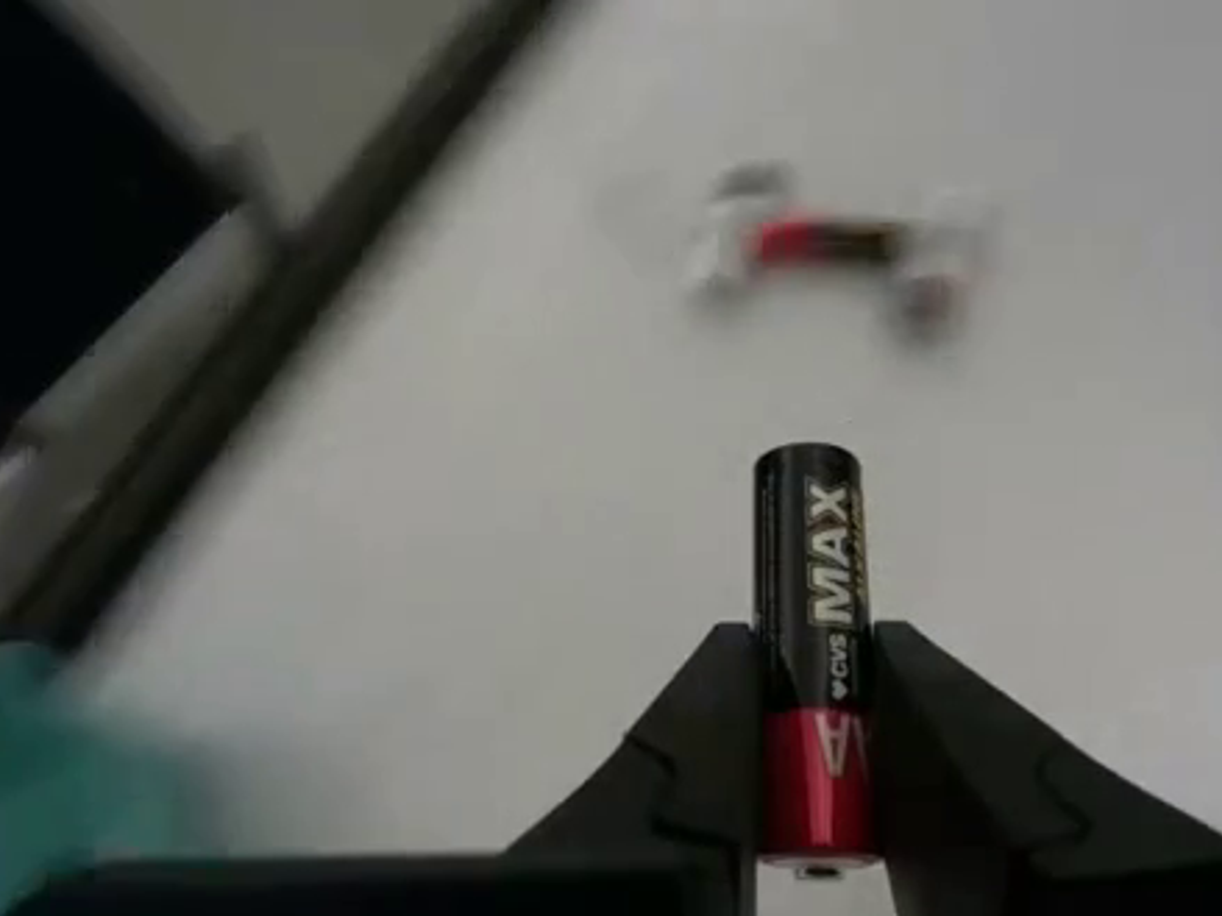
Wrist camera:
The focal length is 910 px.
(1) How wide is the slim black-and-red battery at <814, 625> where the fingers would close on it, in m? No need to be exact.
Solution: about 0.01 m
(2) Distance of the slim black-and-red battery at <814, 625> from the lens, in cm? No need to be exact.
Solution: about 10 cm
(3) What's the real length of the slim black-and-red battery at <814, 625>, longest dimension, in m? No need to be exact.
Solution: about 0.05 m
